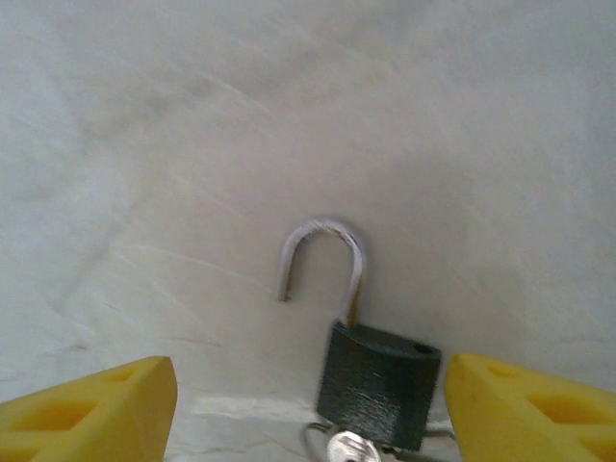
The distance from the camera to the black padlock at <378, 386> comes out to 10.5 cm.
